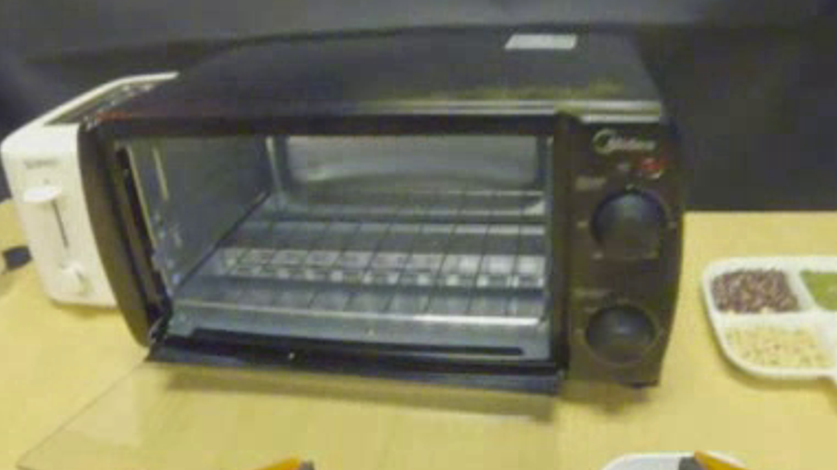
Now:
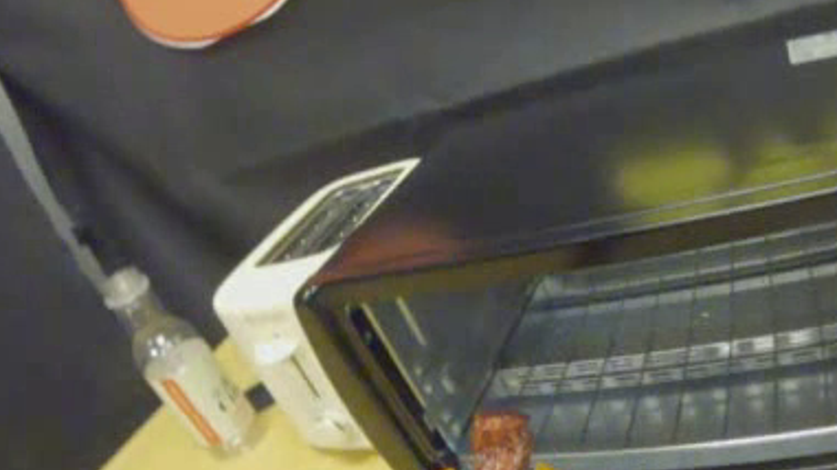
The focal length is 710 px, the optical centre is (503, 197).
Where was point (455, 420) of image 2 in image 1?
[177, 271]
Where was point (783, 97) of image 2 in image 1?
[480, 62]
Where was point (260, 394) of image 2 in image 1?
[16, 253]
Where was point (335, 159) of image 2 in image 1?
[126, 62]
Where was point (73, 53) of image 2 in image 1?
out of view
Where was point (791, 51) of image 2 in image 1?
[510, 41]
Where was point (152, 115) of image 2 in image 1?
out of view
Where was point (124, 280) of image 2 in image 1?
out of view
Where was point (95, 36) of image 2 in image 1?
out of view
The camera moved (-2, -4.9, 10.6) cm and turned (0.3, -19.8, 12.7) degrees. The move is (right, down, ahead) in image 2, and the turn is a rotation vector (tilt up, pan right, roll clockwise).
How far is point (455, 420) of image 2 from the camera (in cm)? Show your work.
Match in image 1: (177, 271)
Lens distortion: too large to triangulate
Depth by eye: about 34.8 cm
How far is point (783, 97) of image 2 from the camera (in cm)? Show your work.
Match in image 1: (480, 62)
Lens distortion: too large to triangulate
Depth by eye: about 32.3 cm
